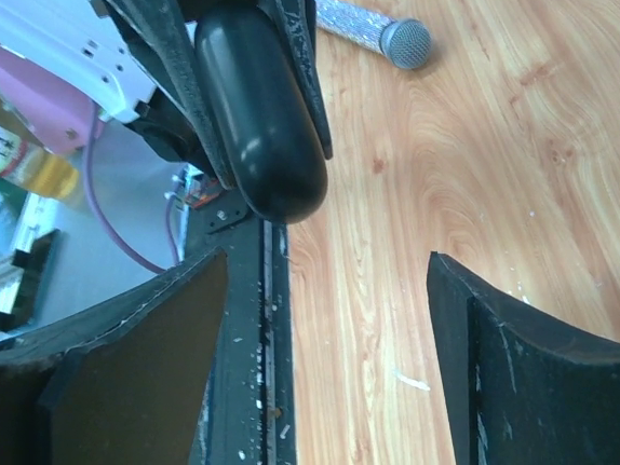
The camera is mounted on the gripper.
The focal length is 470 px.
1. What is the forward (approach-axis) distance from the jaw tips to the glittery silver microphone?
34.9 cm.
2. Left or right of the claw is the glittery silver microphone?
Right.
